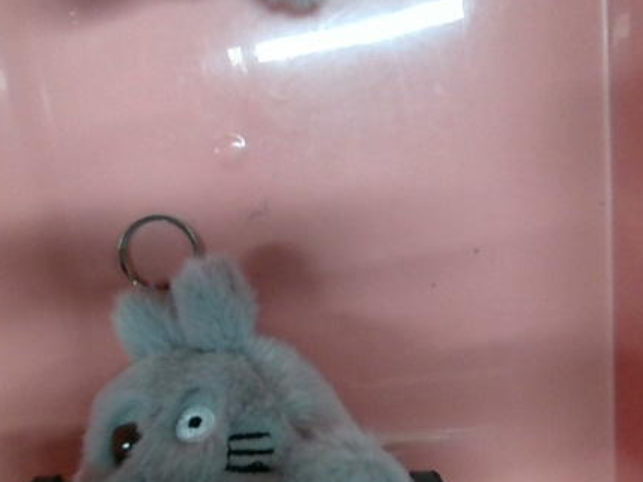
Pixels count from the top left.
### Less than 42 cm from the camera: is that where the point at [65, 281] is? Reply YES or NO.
YES

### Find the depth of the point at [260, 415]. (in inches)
5.4 in

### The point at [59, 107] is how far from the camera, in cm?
16.6 cm

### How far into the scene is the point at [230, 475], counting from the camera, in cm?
12.6 cm

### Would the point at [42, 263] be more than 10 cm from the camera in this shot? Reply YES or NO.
YES

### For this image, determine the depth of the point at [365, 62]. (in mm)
169 mm

